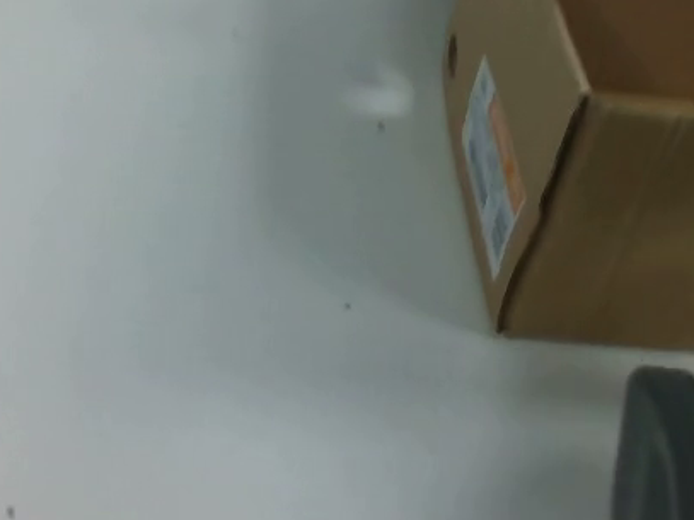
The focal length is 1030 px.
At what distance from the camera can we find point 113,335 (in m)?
0.44

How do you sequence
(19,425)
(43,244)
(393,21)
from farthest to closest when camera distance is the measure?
(393,21) > (43,244) > (19,425)

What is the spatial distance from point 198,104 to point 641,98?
26.9 centimetres

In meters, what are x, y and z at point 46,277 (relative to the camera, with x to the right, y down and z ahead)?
(-0.132, 0.008, 0.455)

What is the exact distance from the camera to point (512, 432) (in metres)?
0.44

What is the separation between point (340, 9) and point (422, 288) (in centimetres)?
24.0

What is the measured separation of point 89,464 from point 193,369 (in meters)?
0.06

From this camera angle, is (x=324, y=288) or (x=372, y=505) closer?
(x=372, y=505)

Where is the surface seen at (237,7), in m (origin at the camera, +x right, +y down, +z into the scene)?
(-0.067, -0.155, 0.631)

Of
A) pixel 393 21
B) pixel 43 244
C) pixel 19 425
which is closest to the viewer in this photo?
pixel 19 425

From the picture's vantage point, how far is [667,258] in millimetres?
442

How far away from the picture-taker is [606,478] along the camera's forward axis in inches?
16.83

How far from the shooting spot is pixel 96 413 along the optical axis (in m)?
0.41

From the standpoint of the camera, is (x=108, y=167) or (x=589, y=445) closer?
(x=589, y=445)

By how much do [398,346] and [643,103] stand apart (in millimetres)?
267

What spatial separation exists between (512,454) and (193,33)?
12.53 inches

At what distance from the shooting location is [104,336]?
43.7cm

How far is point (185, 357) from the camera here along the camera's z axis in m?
0.44

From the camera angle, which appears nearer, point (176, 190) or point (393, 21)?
point (176, 190)

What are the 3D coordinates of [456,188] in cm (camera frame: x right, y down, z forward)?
(5.7, -3.8, 54.1)

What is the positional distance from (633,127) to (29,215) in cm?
27.1

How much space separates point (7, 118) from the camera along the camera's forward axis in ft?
1.72

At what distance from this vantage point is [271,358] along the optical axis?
1.451ft
